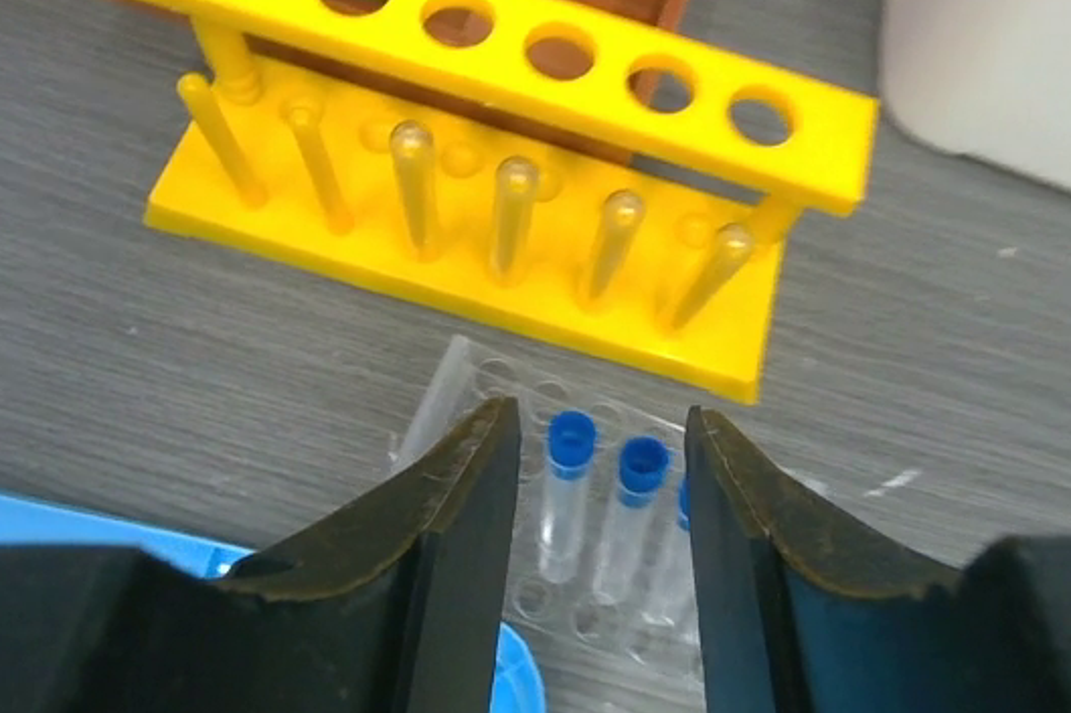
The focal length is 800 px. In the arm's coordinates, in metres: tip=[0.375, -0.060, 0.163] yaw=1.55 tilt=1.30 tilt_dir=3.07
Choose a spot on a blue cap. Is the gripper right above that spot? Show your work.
Blue cap: pixel (642, 462)
Where the gripper would land: (521, 535)
Offset right in the image ~ 0.024 m
Offset up in the image ~ 0.007 m
Image right, in the arm's axes = (cos(yaw), sin(yaw)) = (cos(1.55), sin(1.55)) = (0.021, 1.000)
Image up, in the arm's axes = (-sin(yaw), cos(yaw)) = (-1.000, 0.021)
Move = offset right * image right + offset up * image up = 0.024 * (0.021, 1.000) + 0.007 * (-1.000, 0.021) = (-0.006, 0.024) m
New position = tip + move = (0.375, -0.060) + (-0.006, 0.024) = (0.369, -0.036) m
Distance to move = sqrt((-0.006)**2 + 0.024**2) = 0.025 m
Lined up (within 0.02 m)? 0.025 >= 0.02, so no
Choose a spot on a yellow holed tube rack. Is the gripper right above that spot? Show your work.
Yellow holed tube rack: pixel (381, 193)
Where the gripper would land: (521, 535)
Offset right in the image ~ -0.059 m
Offset up in the image ~ 0.118 m
Image right, in the arm's axes = (cos(yaw), sin(yaw)) = (cos(1.55), sin(1.55)) = (0.021, 1.000)
Image up, in the arm's axes = (-sin(yaw), cos(yaw)) = (-1.000, 0.021)
Move = offset right * image right + offset up * image up = -0.059 * (0.021, 1.000) + 0.118 * (-1.000, 0.021) = (-0.119, -0.057) m
New position = tip + move = (0.375, -0.060) + (-0.119, -0.057) = (0.256, -0.117) m
Distance to move = sqrt((-0.119)**2 + (-0.057)**2) = 0.132 m
Lined up (within 0.02 m)? 0.132 >= 0.02, so no
